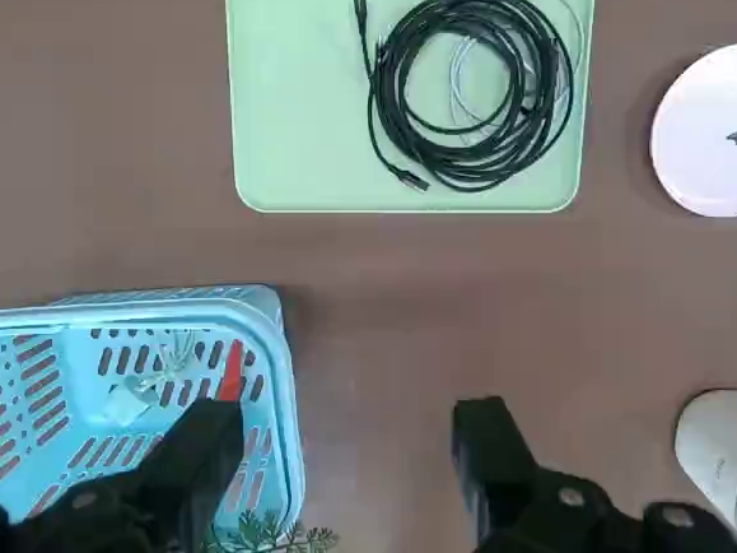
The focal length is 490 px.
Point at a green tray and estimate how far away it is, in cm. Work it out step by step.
Location: (297, 119)
Edge pixels: (229, 79), (588, 83)
Span in the image = √((588 − 229)² + (83 − 79)²) = 359 px
Real span ≈ 38.3 cm
Depth = focal length × real span / span in the image = 490 × 38.3 / 359 = 52.3 cm
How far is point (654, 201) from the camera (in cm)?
56.2
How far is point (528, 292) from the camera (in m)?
0.579
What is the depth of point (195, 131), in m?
0.529
